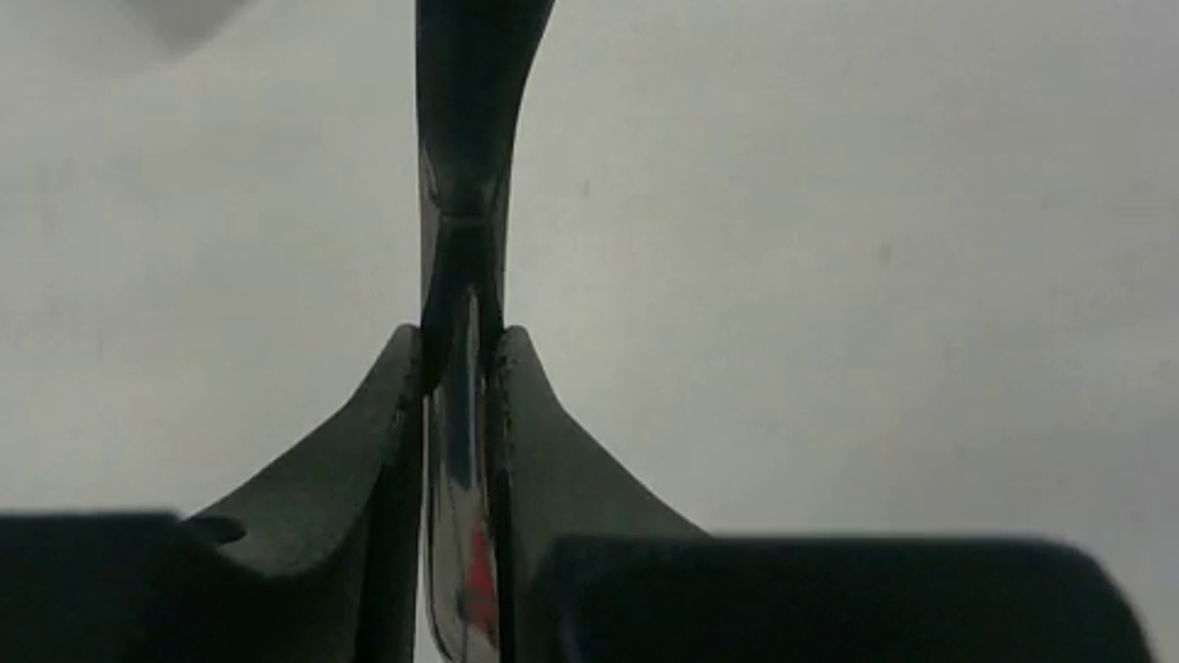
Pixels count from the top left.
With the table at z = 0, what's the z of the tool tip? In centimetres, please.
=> The tool tip's height over the table is 15.9 cm.
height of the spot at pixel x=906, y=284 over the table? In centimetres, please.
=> Relative to the table, the height of the spot at pixel x=906, y=284 is 0.0 cm.
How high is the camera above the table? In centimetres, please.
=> The lens's height over the table is 30.9 cm.
